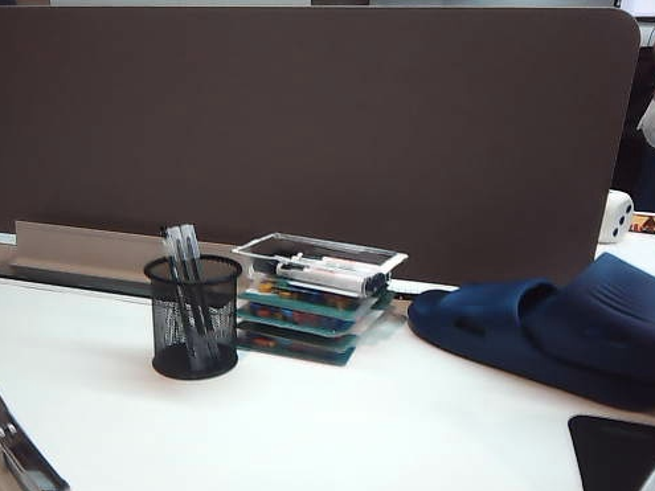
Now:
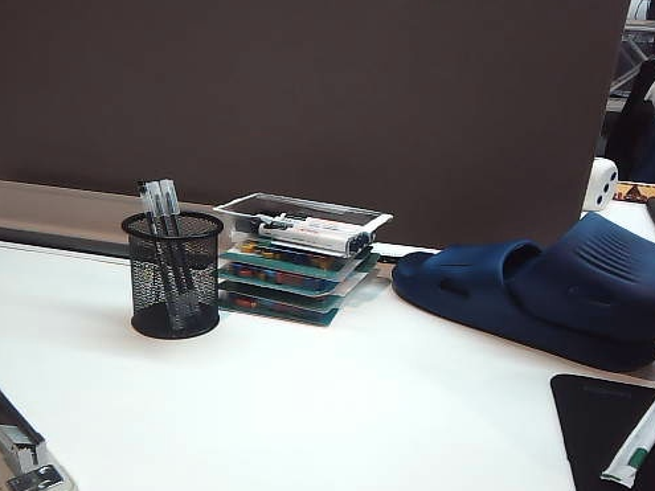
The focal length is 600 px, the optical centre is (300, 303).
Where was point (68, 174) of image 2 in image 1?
[91, 215]
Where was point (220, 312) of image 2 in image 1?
[238, 352]
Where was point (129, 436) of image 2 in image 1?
[150, 479]
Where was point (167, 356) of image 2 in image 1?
[188, 397]
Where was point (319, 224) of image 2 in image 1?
[335, 263]
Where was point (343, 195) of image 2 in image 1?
[358, 233]
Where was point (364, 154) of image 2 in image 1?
[379, 193]
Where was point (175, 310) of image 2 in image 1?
[194, 351]
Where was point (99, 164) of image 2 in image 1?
[121, 206]
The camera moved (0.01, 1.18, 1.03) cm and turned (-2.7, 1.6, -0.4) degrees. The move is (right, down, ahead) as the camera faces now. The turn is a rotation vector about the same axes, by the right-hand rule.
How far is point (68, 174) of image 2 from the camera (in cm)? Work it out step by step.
Same point in image 1: (91, 215)
Lens distortion: small
Corrected for the turn = (91, 215) rotated by (2.7, -1.6, 0.4) degrees = (71, 183)
Parallax in y = 183 − 174 = 9 px, too small to triangulate
Depth ≈ 87.4 cm
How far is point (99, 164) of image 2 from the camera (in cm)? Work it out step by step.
Same point in image 1: (121, 206)
Lens distortion: small
Corrected for the turn = (121, 206) rotated by (2.7, -1.6, 0.4) degrees = (102, 174)
Parallax in y = 174 − 164 = 10 px
Pixels from centre = 174 − 303 = -129 px
Depth = (focal length × move down − pixels from centre × move ahead) / parallax = (600 × 1.18 − (-129) × 1.03) / 10 = (708 − (-132.87)) / 10 = 840.87 / 10 = 84.1 cm
